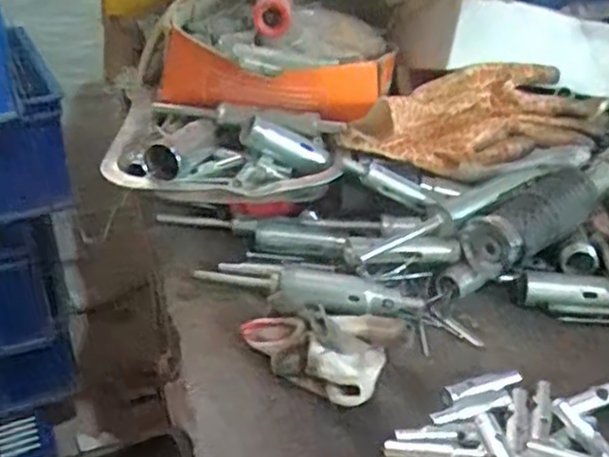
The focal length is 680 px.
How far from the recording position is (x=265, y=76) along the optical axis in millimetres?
516

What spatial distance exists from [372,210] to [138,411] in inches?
29.16

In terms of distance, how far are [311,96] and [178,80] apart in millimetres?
114

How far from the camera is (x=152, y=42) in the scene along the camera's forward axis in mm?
648

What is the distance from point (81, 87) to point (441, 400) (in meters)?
0.828

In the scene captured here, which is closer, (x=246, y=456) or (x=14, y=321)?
(x=246, y=456)

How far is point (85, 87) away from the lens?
40.76 inches

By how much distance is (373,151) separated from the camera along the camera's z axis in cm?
53.8

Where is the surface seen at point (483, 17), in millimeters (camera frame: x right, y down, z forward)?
(149, -176, 568)

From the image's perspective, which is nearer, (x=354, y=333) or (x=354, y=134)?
(x=354, y=333)

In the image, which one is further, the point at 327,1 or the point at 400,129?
the point at 327,1

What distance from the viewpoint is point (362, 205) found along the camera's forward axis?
1.690 feet

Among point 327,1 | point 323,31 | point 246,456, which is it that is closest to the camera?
point 246,456

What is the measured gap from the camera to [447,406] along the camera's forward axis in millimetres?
390

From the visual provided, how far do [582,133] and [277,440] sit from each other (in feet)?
1.176

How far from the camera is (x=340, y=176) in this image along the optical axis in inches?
19.60

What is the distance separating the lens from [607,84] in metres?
0.605

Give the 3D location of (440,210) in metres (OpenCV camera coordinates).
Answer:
(0.097, -0.013, 0.486)

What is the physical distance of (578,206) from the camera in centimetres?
49.8

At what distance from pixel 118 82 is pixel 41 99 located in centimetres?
9.8

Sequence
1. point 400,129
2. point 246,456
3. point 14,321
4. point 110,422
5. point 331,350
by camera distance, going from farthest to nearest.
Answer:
point 110,422, point 14,321, point 400,129, point 331,350, point 246,456

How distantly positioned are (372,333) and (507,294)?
14.3cm

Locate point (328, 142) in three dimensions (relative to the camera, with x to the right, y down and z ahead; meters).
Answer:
(0.018, -0.067, 0.533)
